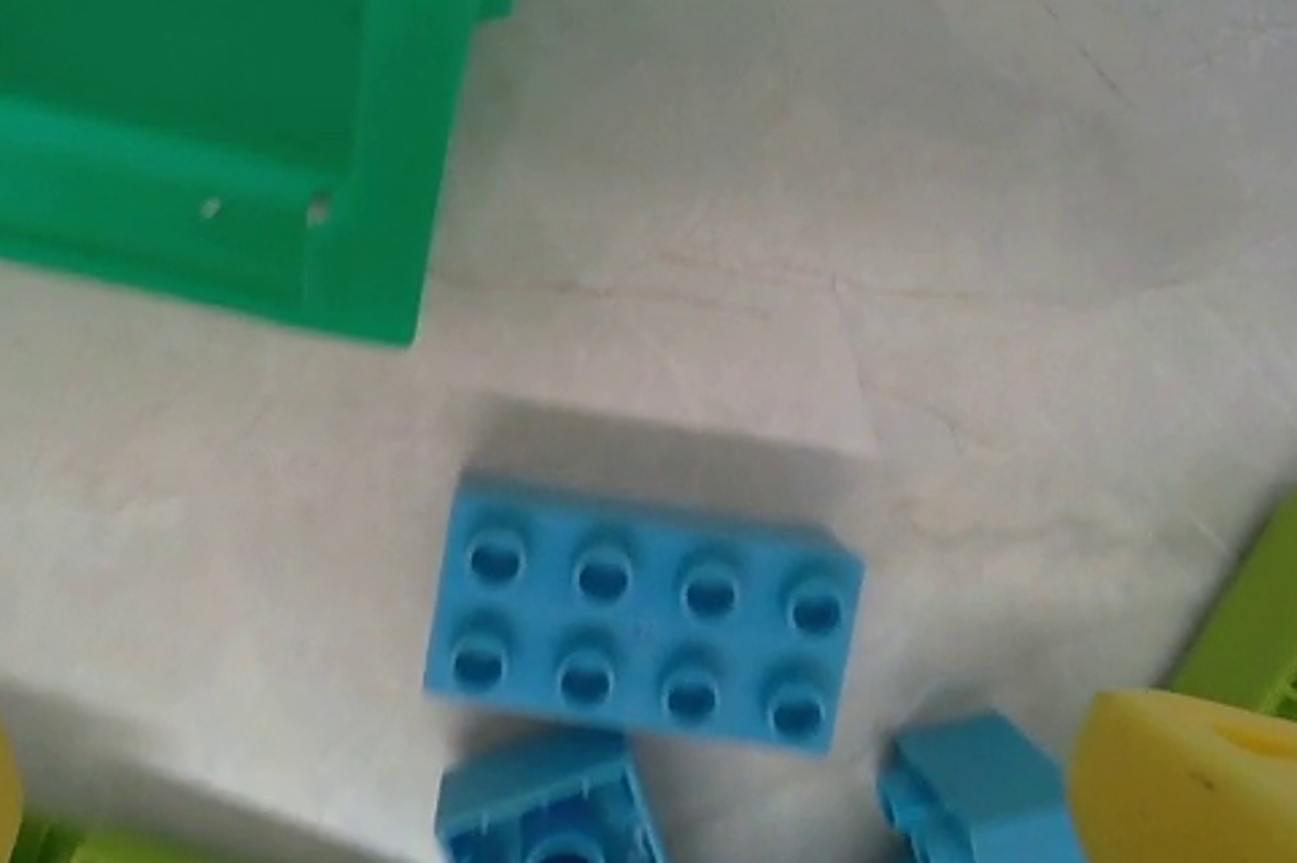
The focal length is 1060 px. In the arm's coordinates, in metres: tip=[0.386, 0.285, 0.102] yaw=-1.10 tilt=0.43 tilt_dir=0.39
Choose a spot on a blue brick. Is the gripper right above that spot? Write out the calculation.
Blue brick: at (583, 610)
Spot straight below the gripper: (518, 573)
Offset right in the picture ≈ 0.009 m
Offset up in the picture ≈ -0.006 m
Picture right, in the arm's axes = (cos(yaw), sin(yaw)) = (cos(-1.10), sin(-1.10)) = (0.454, -0.891)
Picture up, in the arm's axes = (-sin(yaw), cos(yaw)) = (0.891, 0.454)
Move = offset right × picture right + offset up × picture up = 0.009 × (0.454, -0.891) + (-0.006) × (0.891, 0.454) = (-0.001, -0.011) m
Goal = tip + move = (0.386, 0.285) + (-0.001, -0.011) = (0.385, 0.274) m
Distance to move = √((-0.001)² + (-0.011)²) = 0.011 m
Lined up (within 0.02 m)? 0.011 < 0.02, so yes
